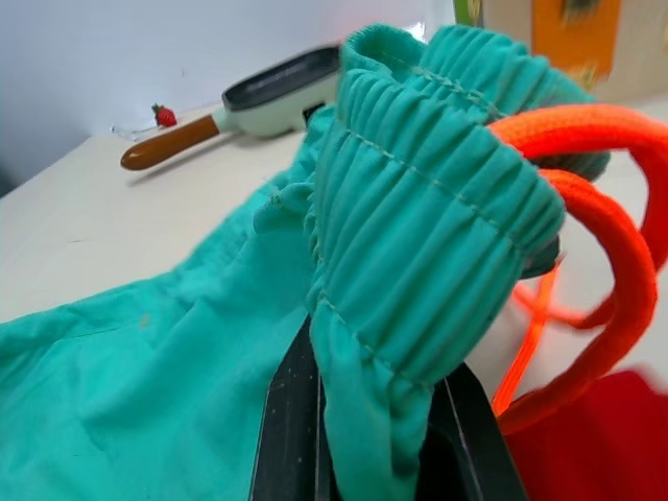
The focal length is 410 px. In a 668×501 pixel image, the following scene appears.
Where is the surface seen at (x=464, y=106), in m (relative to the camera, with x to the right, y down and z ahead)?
(0.021, -0.023, 0.067)

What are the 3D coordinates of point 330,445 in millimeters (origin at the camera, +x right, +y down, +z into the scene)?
(-1, 28, 58)

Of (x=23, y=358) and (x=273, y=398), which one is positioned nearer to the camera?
(x=273, y=398)

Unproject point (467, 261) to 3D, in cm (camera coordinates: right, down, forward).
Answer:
(1.8, 0.2, 5.5)

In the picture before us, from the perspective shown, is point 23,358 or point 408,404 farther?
point 23,358

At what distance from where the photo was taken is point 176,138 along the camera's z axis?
19.57 inches

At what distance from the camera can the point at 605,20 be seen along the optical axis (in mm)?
272

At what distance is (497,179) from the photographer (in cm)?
5.4

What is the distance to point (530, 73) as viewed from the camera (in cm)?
6.7

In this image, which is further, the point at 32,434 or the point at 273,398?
the point at 32,434

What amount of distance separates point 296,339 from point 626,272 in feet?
0.182

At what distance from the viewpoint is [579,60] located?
28.8cm

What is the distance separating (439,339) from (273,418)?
2.7 centimetres

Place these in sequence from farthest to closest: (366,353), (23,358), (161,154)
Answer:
(161,154) → (23,358) → (366,353)

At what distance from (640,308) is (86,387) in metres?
0.249

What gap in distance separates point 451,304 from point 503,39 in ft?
0.152

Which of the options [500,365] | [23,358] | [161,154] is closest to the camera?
[500,365]

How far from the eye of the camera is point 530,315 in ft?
0.647

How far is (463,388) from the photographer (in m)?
0.067

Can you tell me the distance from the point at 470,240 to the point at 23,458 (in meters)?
0.246

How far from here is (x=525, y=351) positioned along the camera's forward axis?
0.184 meters

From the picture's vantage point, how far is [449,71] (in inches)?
2.79

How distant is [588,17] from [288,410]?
12.79 inches
